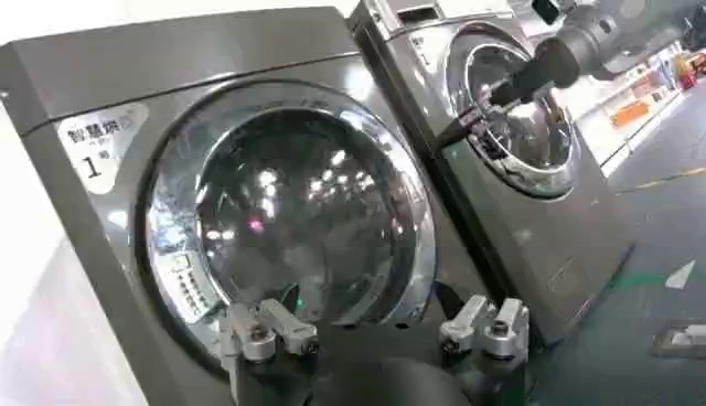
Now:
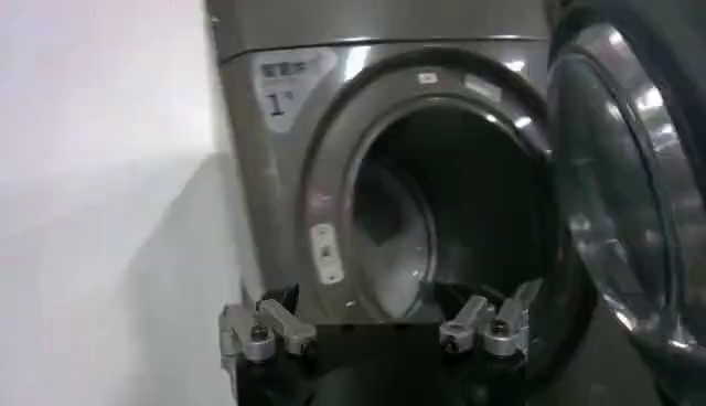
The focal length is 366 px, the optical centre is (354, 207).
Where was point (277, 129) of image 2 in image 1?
[99, 190]
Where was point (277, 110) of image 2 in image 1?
[94, 172]
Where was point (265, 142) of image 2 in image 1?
[91, 206]
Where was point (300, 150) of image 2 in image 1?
[129, 204]
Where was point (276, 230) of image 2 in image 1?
[120, 284]
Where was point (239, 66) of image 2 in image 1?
[44, 137]
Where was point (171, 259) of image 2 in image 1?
[52, 337]
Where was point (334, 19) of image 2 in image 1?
[139, 73]
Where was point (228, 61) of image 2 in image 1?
[28, 134]
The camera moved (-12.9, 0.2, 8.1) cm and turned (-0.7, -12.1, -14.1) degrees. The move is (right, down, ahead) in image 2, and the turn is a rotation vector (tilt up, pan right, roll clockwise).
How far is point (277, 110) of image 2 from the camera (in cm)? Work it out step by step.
Same point in image 1: (94, 172)
Lens distortion: small
Without the rotation = (94, 172) rotated by (0.7, 12.1, 14.1) degrees = (210, 125)
Disparity in x = 210 - 277 = -67 px
Pixels from centre = 210 - 354 = -144 px
Depth = (focal length * move right - pixels from centre * move ahead) / disparity = (366 * (-12.9) - (-144) * 8.1) / (-67) = (-4721.4 - (-1166.4)) / (-67) = -3555 / (-67) = 53.1 cm
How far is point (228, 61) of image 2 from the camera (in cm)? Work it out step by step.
Same point in image 1: (28, 134)
Lens distortion: small
Without the rotation = (28, 134) rotated by (0.7, 12.1, 14.1) degrees = (168, 81)
Disparity in x = 168 - 228 = -60 px
Pixels from centre = 168 - 354 = -186 px
Depth = (focal length * move right - pixels from centre * move ahead) / disparity = (366 * (-12.9) - (-186) * 8.1) / (-60) = (-4721.4 - (-1506.6)) / (-60) = -3214.8 / (-60) = 53.6 cm
